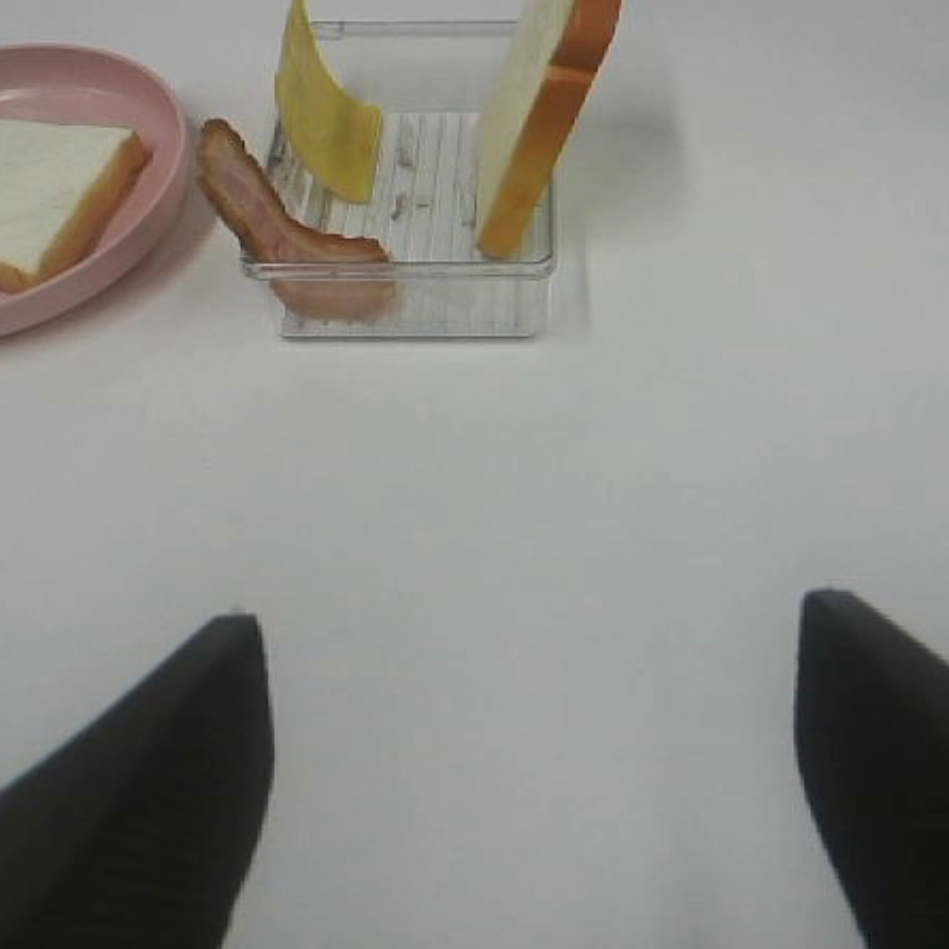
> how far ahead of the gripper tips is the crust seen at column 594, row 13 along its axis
About 32.0cm.
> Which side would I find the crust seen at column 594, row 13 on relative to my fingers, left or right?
I'm going with right.
